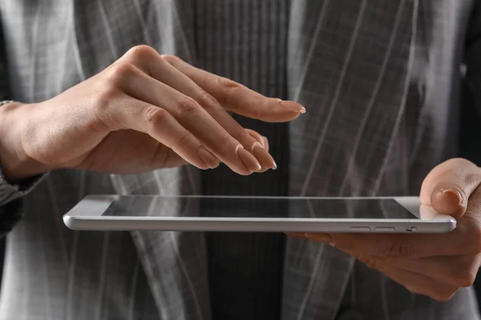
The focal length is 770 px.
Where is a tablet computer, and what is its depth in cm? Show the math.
Pixel: (256, 214)
Opposite edges: (66, 214), (454, 221)
Span in pixels = √((454 - 66)² + (221 - 214)²) = 388 px
Real span ≈ 19.7 cm
Distance from the camera = focal length · real span / span in pixels = 770 · 19.7 / 388 = 39.1 cm
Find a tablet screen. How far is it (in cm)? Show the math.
Pixel: (256, 208)
Opposite edges: (107, 208), (415, 218)
Span in pixels = √((415 - 107)² + (218 - 208)²) = 308 px
Real span ≈ 16.5 cm
Distance from the camera = focal length · real span / span in pixels = 770 · 16.5 / 308 = 41.2 cm
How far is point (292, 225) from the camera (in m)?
0.370
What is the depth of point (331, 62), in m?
0.466
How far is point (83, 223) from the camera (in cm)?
37.0
